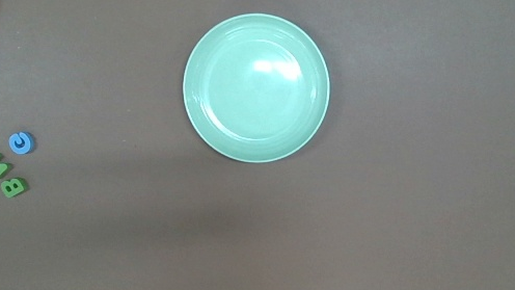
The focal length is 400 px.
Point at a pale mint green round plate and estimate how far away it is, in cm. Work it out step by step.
Pixel: (256, 77)
Opposite edges: (256, 14), (256, 161)
Size in pixels = 161 - 14 = 147 px
Actual size ~ 19.6 cm
Distance = focal length * actual size / size in pixels = 400 * 19.6 / 147 = 53.3 cm
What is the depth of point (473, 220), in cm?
58.6
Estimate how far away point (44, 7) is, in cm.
55.1
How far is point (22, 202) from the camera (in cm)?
59.9
